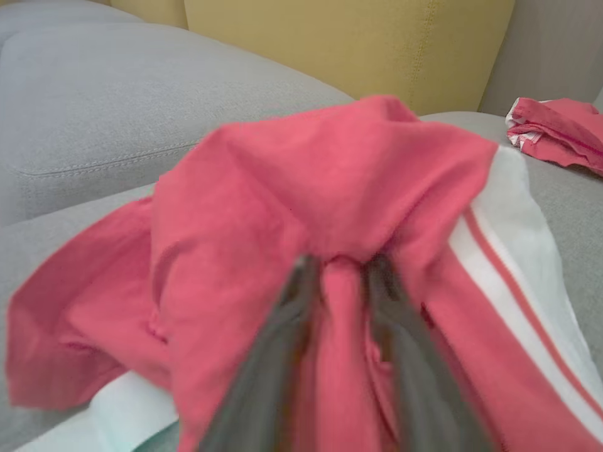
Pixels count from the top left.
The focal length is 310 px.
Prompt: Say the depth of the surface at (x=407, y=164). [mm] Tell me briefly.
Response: Roughly 87 mm from the viewpoint.

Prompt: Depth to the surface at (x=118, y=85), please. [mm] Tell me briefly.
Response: Estimated at 482 mm.

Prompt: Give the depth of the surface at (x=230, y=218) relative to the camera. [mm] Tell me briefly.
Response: 98 mm or so.

